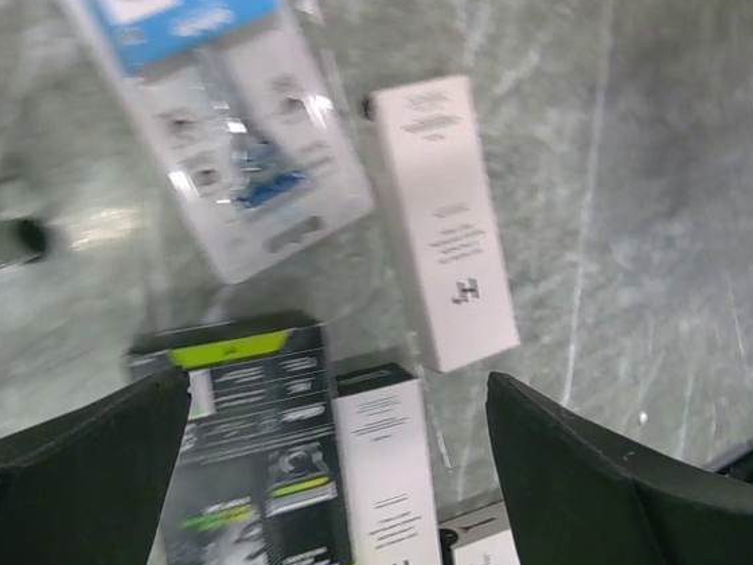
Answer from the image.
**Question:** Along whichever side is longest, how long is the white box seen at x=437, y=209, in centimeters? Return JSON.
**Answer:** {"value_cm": 16.3}

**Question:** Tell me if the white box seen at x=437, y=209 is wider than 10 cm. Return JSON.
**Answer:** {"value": false}

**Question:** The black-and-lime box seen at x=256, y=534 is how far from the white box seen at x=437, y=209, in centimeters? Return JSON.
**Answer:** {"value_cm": 20.1}

